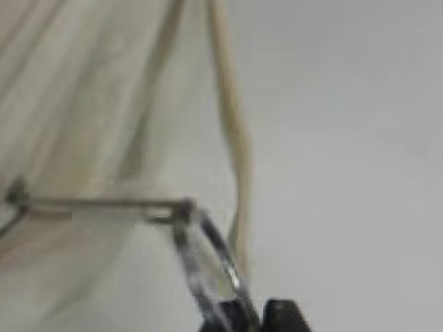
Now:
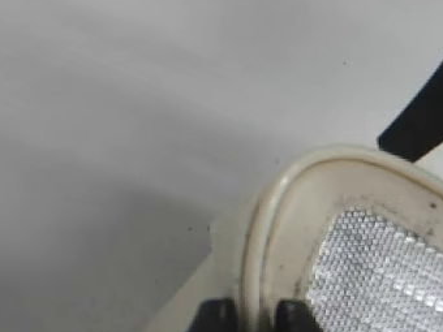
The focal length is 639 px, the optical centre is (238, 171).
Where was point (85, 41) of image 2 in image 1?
out of view
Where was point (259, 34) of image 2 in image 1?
out of view
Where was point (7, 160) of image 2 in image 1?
out of view
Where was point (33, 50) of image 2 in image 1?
out of view
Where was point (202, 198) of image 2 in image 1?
out of view
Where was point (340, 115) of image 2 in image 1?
out of view
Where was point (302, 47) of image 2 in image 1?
out of view
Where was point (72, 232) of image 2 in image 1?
out of view
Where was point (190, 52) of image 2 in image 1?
out of view
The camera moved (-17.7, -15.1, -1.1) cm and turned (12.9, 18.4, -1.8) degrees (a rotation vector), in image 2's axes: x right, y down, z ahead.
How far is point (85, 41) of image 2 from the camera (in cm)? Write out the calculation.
In image 1: out of view, so can't triangulate
Depth by eye ~ 30.7 cm
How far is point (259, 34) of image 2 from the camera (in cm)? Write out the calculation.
In image 1: out of view, so can't triangulate
Depth by eye ~ 34.1 cm
